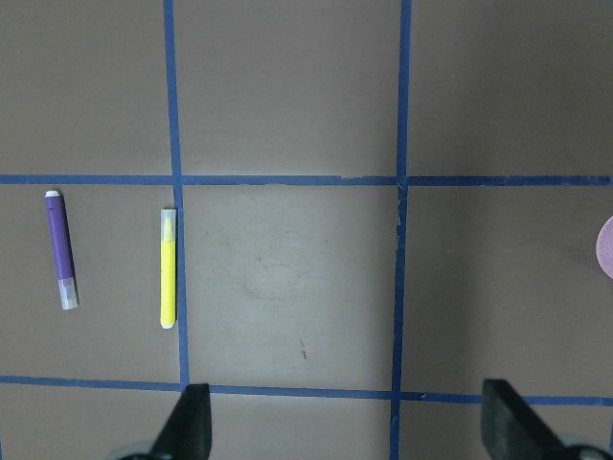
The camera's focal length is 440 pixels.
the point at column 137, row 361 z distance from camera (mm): 518
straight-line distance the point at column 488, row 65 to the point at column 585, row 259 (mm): 224
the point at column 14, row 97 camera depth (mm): 482
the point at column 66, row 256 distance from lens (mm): 498
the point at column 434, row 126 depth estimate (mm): 454
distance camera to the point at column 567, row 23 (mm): 430
